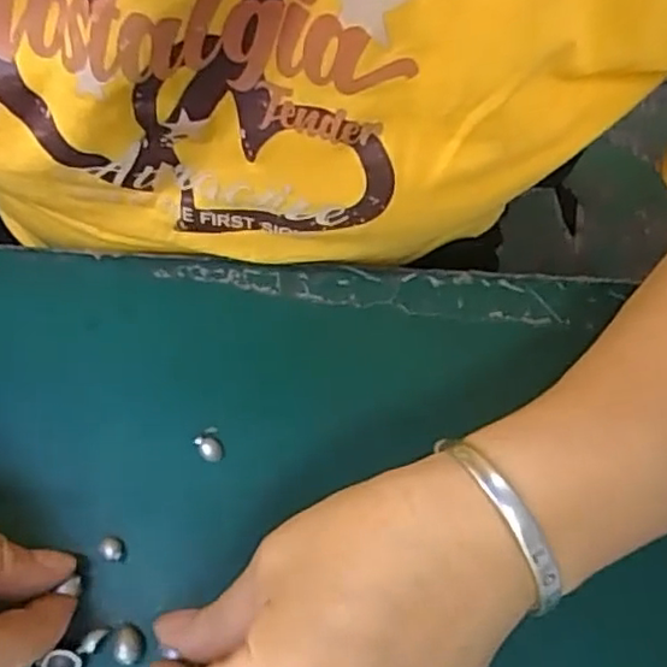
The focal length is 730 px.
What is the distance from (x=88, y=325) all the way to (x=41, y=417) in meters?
0.039

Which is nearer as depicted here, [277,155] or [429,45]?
[429,45]

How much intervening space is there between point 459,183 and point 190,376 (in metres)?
0.122

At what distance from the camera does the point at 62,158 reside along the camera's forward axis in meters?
0.242

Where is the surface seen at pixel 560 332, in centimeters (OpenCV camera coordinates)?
(9.0, 0.0, 28.9)

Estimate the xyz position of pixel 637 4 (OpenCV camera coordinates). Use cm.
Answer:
(7.5, -8.1, 18.2)

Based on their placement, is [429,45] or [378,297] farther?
[378,297]

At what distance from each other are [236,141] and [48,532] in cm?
15.0

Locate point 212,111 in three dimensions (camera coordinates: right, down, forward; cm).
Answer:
(-3.9, -7.1, 23.2)

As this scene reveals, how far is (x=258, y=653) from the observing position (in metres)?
0.181

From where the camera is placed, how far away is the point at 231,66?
0.723 feet

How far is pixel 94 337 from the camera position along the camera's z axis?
28.1cm

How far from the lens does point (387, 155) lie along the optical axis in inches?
8.97

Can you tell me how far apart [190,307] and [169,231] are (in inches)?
1.23

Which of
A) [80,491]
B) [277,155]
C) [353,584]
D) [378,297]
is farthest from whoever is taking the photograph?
[378,297]

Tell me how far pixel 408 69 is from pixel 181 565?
176 millimetres

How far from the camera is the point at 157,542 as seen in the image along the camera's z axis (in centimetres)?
25.3

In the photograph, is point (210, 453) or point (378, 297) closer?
point (210, 453)

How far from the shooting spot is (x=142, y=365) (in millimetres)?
278

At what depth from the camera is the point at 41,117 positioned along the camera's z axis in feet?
0.769

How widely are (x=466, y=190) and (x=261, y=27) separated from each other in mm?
84

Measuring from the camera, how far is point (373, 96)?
8.36 inches

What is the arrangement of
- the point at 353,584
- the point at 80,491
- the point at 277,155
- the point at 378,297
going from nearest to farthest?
the point at 353,584 < the point at 277,155 < the point at 80,491 < the point at 378,297
